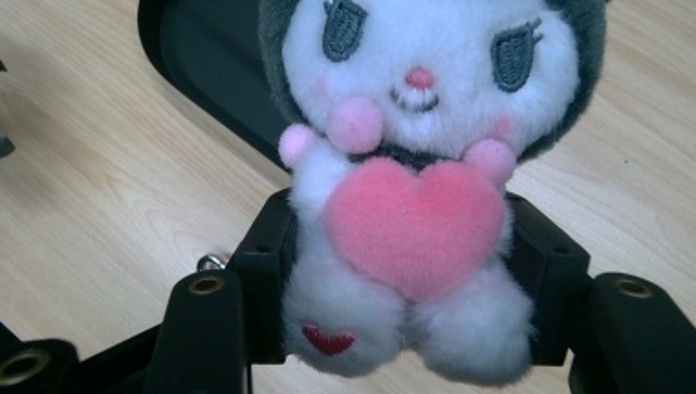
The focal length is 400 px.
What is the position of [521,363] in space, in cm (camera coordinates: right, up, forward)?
(3.3, -3.2, 7.5)

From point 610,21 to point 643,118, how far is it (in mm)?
82

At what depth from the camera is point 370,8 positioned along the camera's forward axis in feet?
0.246

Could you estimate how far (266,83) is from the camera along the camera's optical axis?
322 mm

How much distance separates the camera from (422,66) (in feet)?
0.248

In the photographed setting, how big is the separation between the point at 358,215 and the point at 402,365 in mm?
241

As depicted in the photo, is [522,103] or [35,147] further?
[35,147]

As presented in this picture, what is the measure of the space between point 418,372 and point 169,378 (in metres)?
0.262

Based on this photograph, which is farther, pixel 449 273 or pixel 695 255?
pixel 695 255

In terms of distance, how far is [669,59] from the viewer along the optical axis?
297mm

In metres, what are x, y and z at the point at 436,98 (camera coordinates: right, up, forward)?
(0.017, 0.019, 0.077)

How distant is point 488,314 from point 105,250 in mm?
329

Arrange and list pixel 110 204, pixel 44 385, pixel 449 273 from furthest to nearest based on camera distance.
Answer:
pixel 110 204 → pixel 449 273 → pixel 44 385

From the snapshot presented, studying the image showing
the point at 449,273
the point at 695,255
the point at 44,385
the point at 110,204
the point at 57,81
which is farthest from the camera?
the point at 57,81

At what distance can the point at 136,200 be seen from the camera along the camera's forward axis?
32.2 centimetres

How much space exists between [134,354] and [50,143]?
0.353 metres

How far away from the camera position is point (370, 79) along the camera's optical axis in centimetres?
7.8

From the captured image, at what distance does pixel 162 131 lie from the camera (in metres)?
0.329

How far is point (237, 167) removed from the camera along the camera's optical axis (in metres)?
0.318

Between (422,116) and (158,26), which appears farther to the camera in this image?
(158,26)

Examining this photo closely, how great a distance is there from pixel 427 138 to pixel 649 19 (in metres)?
0.338

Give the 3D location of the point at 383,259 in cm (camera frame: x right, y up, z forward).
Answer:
(0.7, -1.2, 7.4)

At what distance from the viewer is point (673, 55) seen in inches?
11.69
